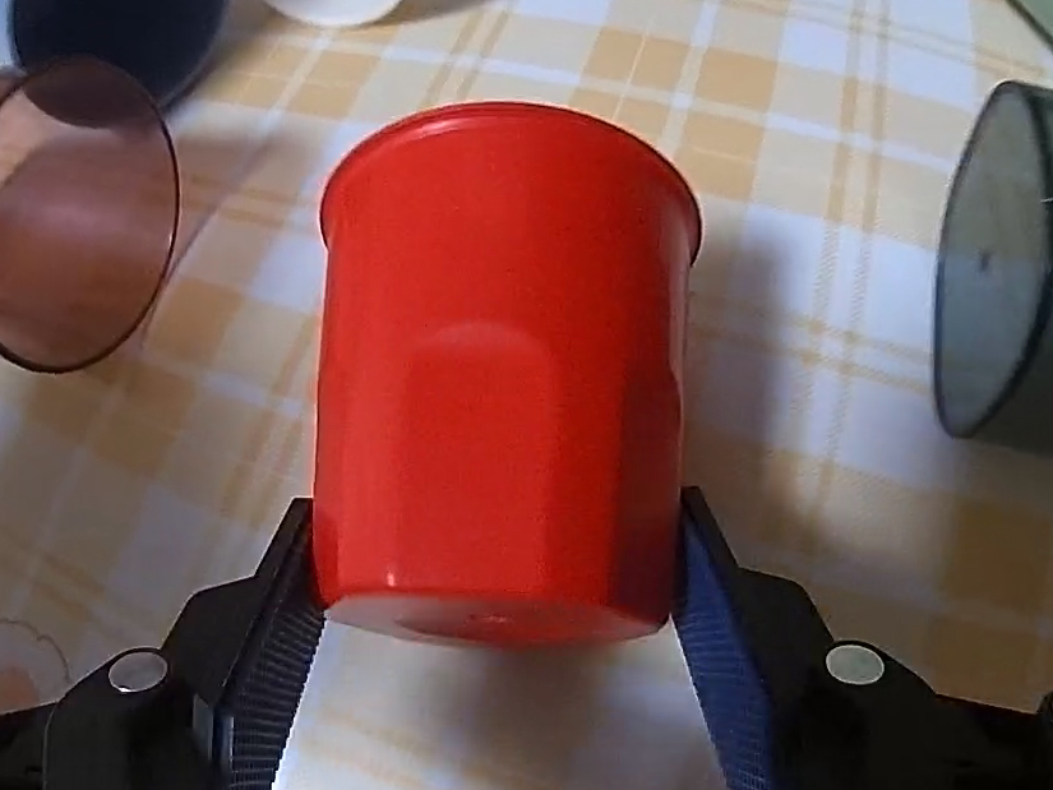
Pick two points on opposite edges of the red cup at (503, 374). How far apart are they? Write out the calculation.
Physical span ≈ 5.0 cm
Endpoints: (320, 369), (681, 379)
Span in the image = √((681 - 320)² + (379 - 369)²) = 361 px
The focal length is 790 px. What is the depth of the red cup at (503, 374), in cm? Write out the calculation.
Distance = focal length × physical span / span in the image = 790 × 5.0 / 361 = 10.9 cm
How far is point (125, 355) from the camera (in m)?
0.177
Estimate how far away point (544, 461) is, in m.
0.093
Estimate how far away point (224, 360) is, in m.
0.172
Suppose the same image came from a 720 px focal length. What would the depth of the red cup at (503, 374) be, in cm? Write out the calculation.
Distance = focal length × physical span / span in the image = 720 × 5.0 / 361 = 10.0 cm
